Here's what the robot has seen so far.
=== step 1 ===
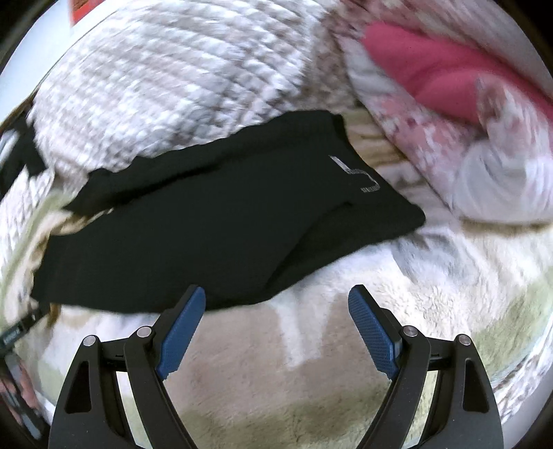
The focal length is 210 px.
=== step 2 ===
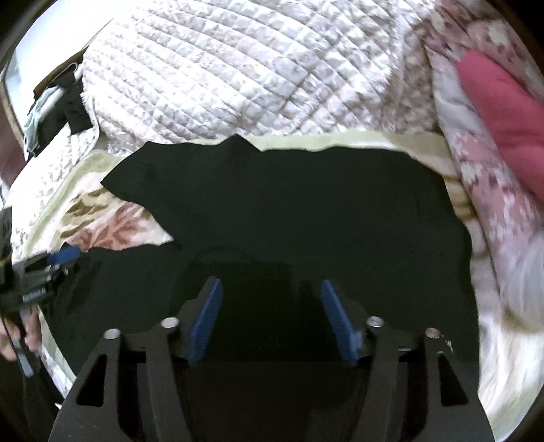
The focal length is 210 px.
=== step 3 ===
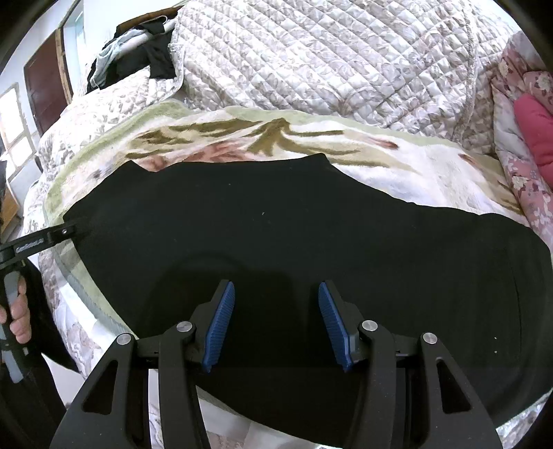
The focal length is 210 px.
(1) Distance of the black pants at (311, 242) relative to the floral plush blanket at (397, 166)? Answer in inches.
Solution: Around 7.1 inches, point to point.
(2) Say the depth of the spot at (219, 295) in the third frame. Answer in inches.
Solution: Roughly 4.0 inches.
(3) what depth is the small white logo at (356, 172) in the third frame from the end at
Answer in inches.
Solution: The depth is 8.0 inches.
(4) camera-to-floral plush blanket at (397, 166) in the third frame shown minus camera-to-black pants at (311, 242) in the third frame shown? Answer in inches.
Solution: That's about 3.1 inches.
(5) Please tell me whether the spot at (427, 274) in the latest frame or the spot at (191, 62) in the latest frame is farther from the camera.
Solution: The spot at (191, 62) in the latest frame is further.
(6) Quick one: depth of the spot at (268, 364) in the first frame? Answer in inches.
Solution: I'd say 4.7 inches.
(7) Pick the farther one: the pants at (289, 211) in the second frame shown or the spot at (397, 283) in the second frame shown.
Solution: My answer is the pants at (289, 211) in the second frame shown.
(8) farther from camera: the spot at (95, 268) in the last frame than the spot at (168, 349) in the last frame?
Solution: Yes
